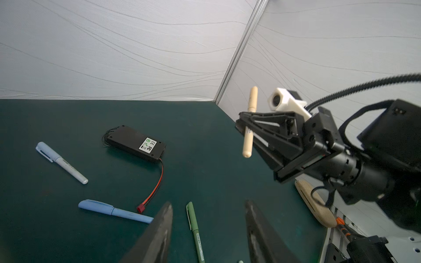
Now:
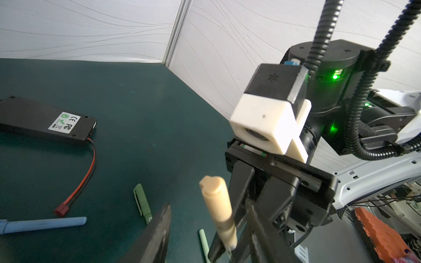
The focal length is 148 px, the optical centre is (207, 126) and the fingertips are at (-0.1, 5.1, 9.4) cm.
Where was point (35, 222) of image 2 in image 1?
[127, 212]
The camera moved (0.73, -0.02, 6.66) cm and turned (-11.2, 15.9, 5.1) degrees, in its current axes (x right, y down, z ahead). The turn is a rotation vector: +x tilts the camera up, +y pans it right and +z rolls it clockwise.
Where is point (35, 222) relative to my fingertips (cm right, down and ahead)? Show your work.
In image 1: (127, 212)
Lens distortion: small
With the camera's turn undone = (127, 212) rotated by (11.2, -15.9, -5.1) degrees = (84, 198)
Disparity in x = 84 − 35 = 49 px
Pixels from centre = 84 − 207 = -123 px
Depth = (focal length × move right − pixels from centre × move ahead) / disparity = (148 × 0.73 − (-123) × 6.66) / 49 = (108.04 − (-819.18)) / 49 = 927.22 / 49 = 18.9 cm
Right of the camera ≈ -22.1 cm
Down from the camera ≈ 11.5 cm
Offset = (right, down, depth) − fingertips = (-22.1, 11.5, 18.9) − (-0.1, 5.1, 9.4) = (-22.0, 6.4, 9.5) cm
Between the fingers? no
